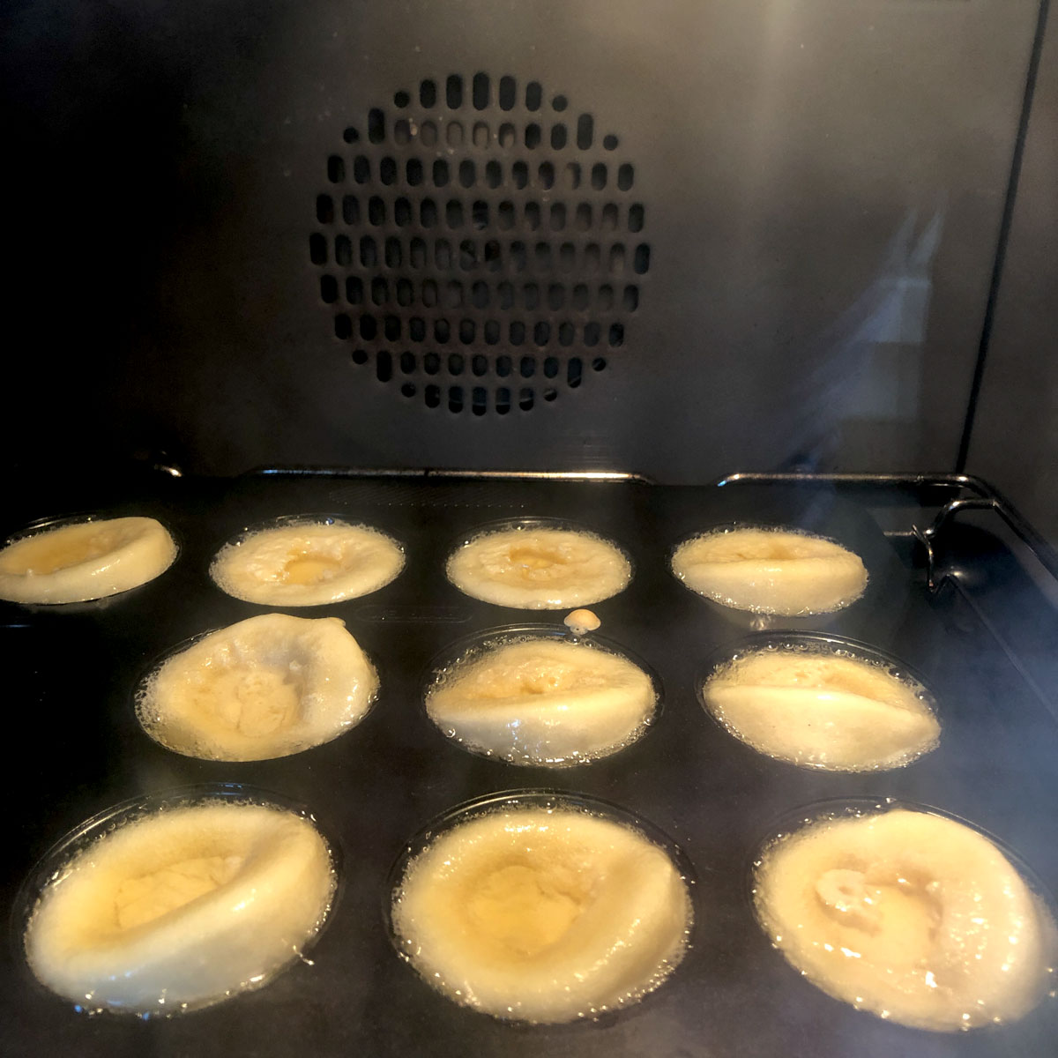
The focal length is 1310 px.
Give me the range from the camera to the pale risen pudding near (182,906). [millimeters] about 279 mm
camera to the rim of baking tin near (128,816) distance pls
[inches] about 12.0 in
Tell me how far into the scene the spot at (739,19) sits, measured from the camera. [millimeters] about 359 mm
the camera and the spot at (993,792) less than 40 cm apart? yes
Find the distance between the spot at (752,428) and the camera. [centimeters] about 41.1 cm
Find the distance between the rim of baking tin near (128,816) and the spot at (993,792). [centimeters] about 20.5 cm
